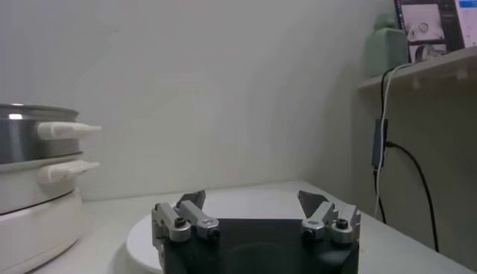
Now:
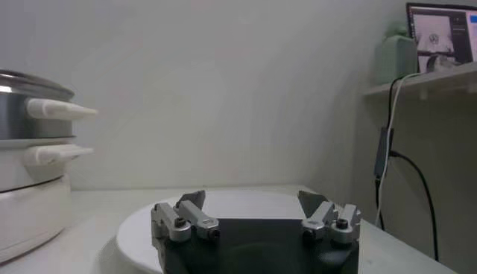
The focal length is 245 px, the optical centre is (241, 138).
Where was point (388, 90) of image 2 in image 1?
[380, 82]
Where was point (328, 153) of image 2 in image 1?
[326, 148]
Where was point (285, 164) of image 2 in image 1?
[284, 161]
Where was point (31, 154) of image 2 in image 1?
[44, 173]
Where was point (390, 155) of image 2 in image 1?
[386, 145]
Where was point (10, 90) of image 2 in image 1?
[21, 117]
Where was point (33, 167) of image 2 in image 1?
[46, 184]
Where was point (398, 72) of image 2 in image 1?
[389, 63]
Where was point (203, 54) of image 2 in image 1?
[197, 62]
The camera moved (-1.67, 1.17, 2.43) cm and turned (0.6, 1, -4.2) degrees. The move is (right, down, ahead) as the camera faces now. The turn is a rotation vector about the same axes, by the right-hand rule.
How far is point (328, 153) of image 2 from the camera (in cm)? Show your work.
Match in image 1: (326, 148)
Lens distortion: small
Without the rotation = (326, 148) rotated by (-0.6, -1, 4.2) degrees = (320, 157)
Parallax in x = 320 − 328 = -8 px, too small to triangulate
Depth by eye ≈ 78.3 cm
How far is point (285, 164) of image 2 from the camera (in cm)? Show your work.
Match in image 1: (284, 161)
Lens distortion: small
Without the rotation = (284, 161) rotated by (-0.6, -1, 4.2) degrees = (278, 166)
Parallax in x = 278 − 285 = -7 px, too small to triangulate
Depth by eye ≈ 75.4 cm
